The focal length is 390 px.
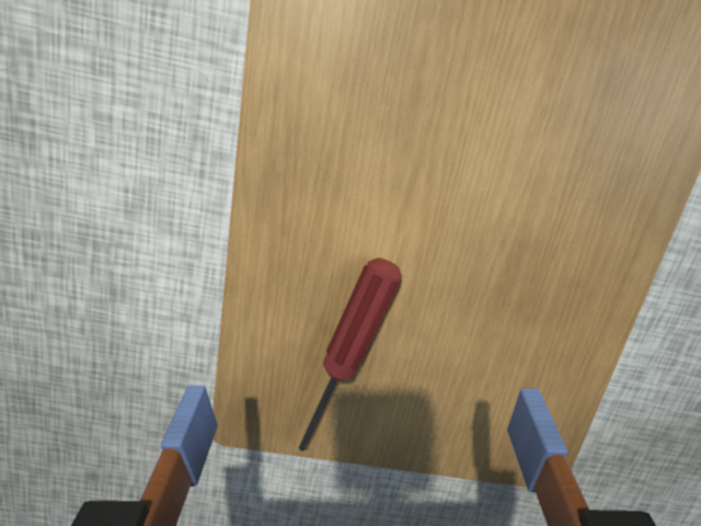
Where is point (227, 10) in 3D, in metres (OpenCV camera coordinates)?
(-0.048, -0.099, 0.154)

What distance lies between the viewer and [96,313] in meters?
0.191

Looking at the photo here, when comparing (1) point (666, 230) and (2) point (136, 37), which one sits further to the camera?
(1) point (666, 230)

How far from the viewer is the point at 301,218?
0.178 meters

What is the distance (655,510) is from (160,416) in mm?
291

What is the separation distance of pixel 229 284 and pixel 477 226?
120 mm

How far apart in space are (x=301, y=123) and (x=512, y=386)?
168 millimetres

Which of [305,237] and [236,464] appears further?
[236,464]

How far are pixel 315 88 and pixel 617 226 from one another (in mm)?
150

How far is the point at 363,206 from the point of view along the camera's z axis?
177mm

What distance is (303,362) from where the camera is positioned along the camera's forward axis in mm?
200

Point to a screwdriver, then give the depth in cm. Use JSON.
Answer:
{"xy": [357, 328], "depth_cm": 17.5}

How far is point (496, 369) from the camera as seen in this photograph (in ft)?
0.665

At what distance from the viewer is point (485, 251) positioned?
7.24 inches

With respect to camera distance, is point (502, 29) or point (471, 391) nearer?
point (502, 29)

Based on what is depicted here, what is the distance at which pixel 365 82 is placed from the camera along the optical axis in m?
0.162

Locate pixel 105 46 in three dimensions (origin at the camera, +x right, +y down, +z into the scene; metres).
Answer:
(-0.098, -0.087, 0.157)

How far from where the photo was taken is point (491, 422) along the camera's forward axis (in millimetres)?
212
